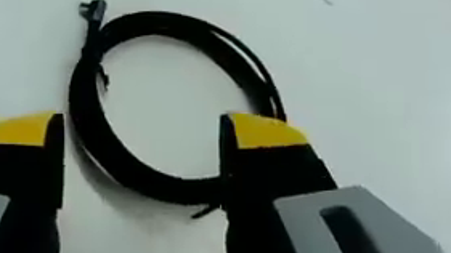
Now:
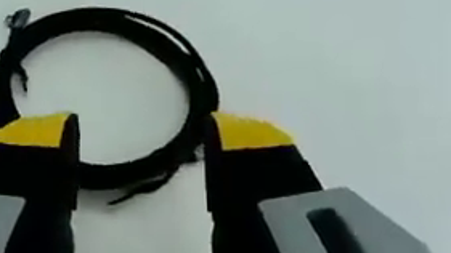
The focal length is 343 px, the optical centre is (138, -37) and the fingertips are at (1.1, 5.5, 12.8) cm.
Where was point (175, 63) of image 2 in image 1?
[250, 87]
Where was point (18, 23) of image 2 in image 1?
[95, 14]
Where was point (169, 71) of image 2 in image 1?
[243, 94]
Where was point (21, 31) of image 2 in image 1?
[101, 25]
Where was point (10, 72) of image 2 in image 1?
[94, 72]
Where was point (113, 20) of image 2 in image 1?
[192, 29]
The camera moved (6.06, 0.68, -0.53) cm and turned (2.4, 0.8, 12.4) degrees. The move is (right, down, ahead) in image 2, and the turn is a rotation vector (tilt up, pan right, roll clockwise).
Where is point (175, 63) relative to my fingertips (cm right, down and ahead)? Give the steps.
In image 1: (250, 87)
Lens distortion: too large to triangulate
Estimated depth ~ 21.3 cm
Right of the camera ~ 2.4 cm
Down from the camera ~ 6.4 cm
From the fingertips = (right, down, depth) - fingertips = (2.4, 6.4, 21.3) - (1.1, 5.5, 12.8) = (1.3, 0.9, 8.5) cm
Is that point where the fingertips would close? no
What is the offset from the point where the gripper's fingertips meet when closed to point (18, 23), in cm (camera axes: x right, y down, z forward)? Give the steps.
In image 1: (95, 14)
Lens distortion: too large to triangulate
Estimated depth ~ 22.5 cm
Right of the camera ~ -8.3 cm
Down from the camera ~ 4.2 cm
From the fingertips = (right, down, depth) - fingertips = (-8.3, 4.2, 22.5) - (1.1, 5.5, 12.8) = (-9.4, -1.3, 9.7) cm
Is that point where the fingertips would close? no
